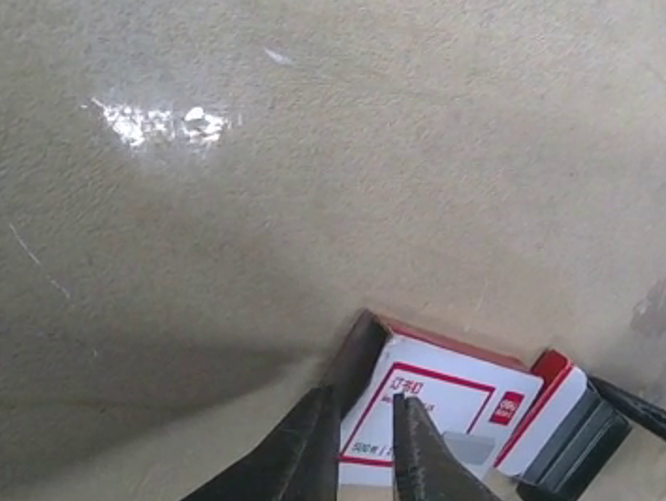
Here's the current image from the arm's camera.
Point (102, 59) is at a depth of 11 cm.
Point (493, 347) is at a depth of 20 cm.
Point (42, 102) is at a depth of 11 cm.
